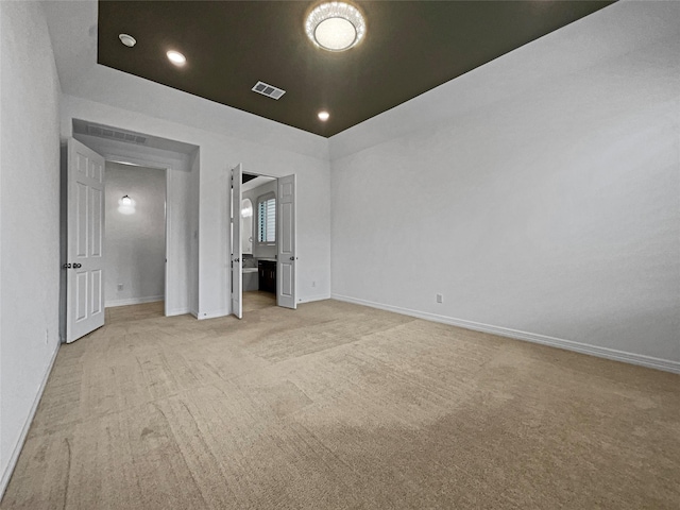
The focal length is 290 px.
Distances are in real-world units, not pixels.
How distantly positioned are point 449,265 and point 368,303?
1790 millimetres

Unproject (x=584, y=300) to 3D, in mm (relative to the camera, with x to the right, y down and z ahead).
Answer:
(2632, 485, 3064)

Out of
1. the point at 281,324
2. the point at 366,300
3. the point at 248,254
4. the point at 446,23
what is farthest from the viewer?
the point at 248,254

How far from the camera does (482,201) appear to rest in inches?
152

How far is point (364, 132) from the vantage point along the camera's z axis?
16.7 feet

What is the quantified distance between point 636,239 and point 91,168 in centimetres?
634

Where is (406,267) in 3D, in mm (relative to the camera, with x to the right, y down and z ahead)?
(1117, 206, 4797)

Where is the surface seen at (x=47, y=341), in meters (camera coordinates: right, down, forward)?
(-2.56, 0.76, 2.49)

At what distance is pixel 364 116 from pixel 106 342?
187 inches

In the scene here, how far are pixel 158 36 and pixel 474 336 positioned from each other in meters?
4.82

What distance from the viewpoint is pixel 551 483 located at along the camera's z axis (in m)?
1.37

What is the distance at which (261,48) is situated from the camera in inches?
118

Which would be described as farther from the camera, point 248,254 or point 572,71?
point 248,254

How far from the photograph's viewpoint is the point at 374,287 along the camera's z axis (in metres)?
5.32

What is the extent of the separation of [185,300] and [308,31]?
14.3 feet

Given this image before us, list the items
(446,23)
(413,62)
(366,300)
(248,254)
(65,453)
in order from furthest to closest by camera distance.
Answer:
(248,254) > (366,300) > (413,62) > (446,23) > (65,453)

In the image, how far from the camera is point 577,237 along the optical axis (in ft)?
10.2

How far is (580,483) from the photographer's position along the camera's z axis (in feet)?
4.51

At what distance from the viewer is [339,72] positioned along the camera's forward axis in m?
3.48

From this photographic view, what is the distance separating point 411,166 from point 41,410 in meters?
4.95

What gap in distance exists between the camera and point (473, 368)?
106 inches

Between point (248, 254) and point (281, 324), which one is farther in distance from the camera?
point (248, 254)

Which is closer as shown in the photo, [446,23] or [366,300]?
[446,23]
